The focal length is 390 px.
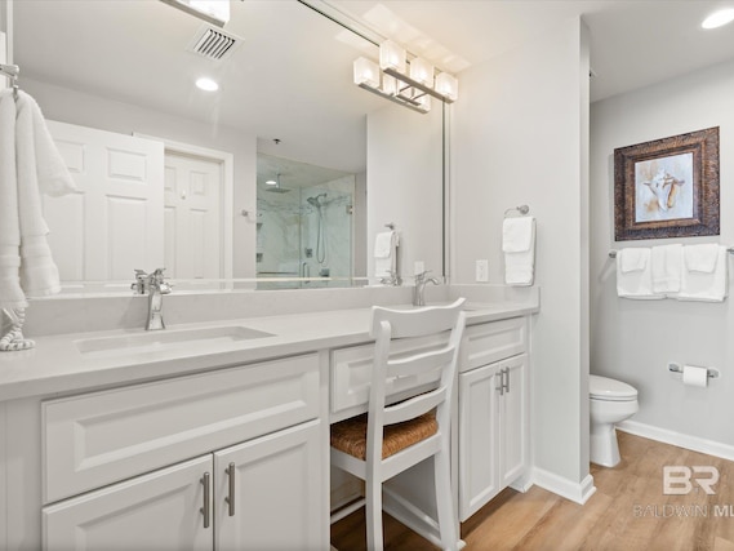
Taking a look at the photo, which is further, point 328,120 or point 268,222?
point 328,120

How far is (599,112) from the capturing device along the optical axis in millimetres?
2704

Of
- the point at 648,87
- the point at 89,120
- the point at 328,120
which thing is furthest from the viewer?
the point at 648,87

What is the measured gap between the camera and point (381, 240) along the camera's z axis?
2.12m

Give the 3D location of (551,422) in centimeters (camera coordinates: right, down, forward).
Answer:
(94, 75, 194)

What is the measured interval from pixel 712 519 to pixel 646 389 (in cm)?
98

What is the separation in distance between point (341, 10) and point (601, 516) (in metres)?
2.58

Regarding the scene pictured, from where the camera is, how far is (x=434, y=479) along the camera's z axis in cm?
146

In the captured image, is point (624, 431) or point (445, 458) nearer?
point (445, 458)

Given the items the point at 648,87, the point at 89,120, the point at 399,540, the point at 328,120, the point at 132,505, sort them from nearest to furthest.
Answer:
1. the point at 132,505
2. the point at 89,120
3. the point at 399,540
4. the point at 328,120
5. the point at 648,87

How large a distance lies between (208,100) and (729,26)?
254cm

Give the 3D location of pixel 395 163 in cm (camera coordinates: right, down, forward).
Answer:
(17, -64, 220)

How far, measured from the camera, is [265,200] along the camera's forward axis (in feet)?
5.30

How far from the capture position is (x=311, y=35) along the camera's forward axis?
1772 mm

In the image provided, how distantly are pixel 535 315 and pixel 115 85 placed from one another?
6.70ft

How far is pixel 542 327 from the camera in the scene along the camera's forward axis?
1975 mm

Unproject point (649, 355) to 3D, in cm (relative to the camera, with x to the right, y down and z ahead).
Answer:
(186, 53, 247)

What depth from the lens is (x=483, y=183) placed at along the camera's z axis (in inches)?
88.8

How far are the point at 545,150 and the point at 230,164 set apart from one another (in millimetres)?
1535

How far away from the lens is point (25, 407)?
70 cm

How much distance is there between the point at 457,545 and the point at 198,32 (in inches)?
83.8

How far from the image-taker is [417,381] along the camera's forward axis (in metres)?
1.34

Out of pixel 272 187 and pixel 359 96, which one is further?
pixel 359 96
